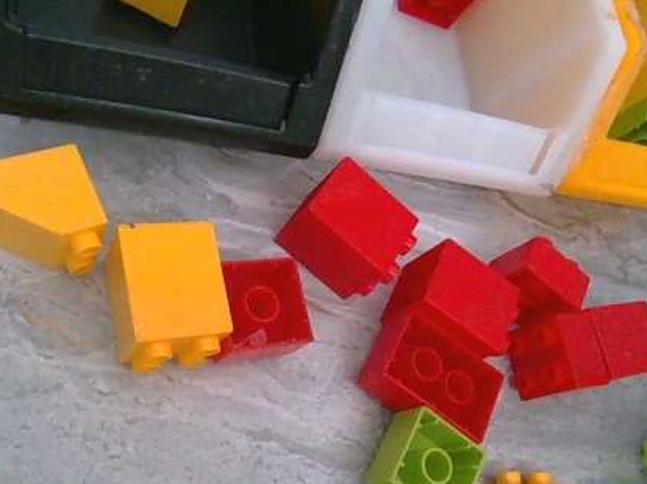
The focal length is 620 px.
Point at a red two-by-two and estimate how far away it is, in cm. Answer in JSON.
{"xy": [266, 306], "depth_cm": 21.4}
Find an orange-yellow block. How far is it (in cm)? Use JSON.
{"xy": [168, 294], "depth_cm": 19.0}
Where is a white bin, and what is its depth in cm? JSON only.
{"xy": [446, 135], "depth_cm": 24.8}
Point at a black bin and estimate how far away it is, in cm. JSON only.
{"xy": [150, 72], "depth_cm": 20.3}
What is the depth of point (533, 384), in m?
0.261
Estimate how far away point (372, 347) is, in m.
0.245
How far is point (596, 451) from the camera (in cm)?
27.7
